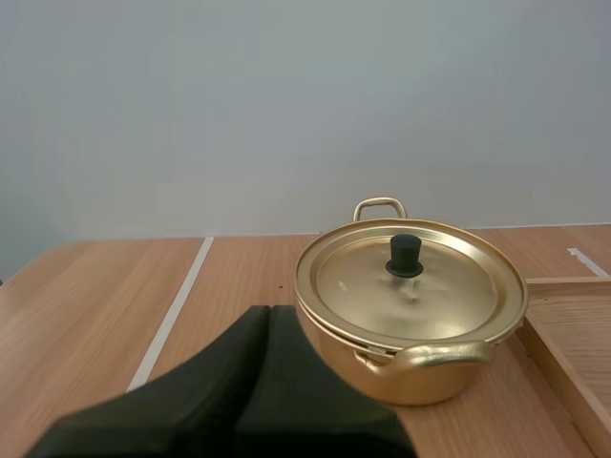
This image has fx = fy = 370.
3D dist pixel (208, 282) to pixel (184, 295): 3.0cm
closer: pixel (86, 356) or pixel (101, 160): pixel (86, 356)
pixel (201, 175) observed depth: 46.3cm
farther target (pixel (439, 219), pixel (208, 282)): pixel (439, 219)
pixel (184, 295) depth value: 39.4cm
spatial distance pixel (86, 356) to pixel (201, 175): 23.6cm
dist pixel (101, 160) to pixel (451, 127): 42.3cm
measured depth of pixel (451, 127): 42.8cm
